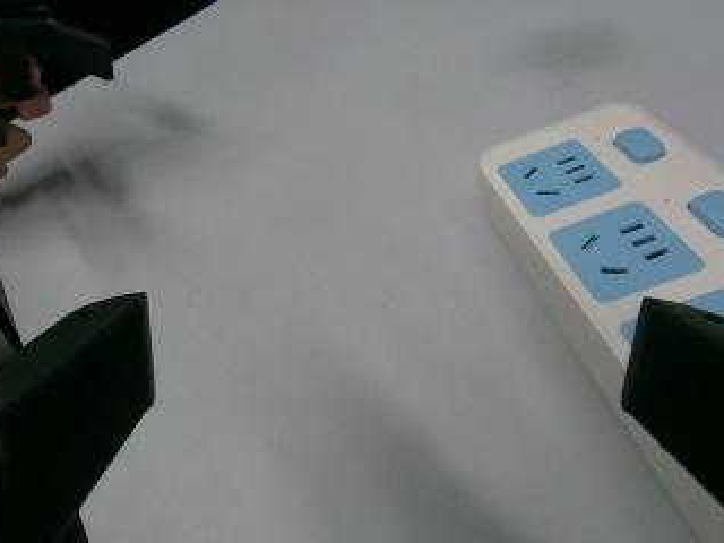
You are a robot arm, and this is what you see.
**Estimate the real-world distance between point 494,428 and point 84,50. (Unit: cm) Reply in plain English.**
Around 31.8 cm, point to point.

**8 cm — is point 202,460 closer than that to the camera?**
No

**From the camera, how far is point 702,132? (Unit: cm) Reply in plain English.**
22.6 cm or so.

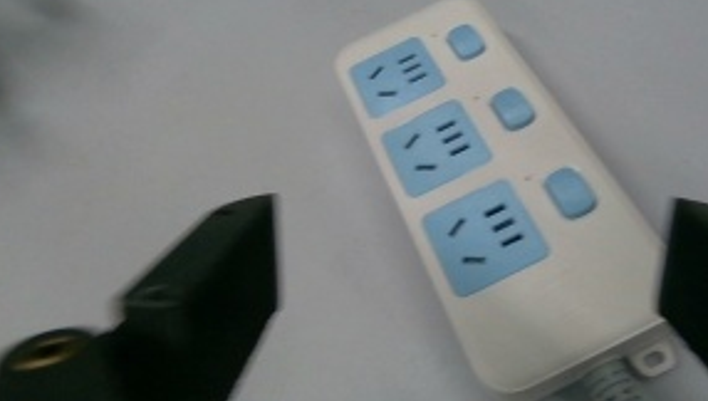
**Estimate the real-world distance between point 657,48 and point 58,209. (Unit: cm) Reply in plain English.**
Around 30.7 cm, point to point.

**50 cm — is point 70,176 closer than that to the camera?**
Yes

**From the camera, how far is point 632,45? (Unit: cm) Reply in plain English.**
22.6 cm or so.

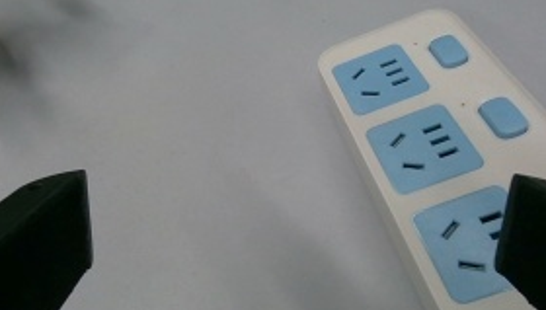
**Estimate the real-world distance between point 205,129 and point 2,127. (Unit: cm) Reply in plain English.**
Around 16.9 cm, point to point.

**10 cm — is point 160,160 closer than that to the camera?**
No

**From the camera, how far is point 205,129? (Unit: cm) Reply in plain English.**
24.6 cm or so.

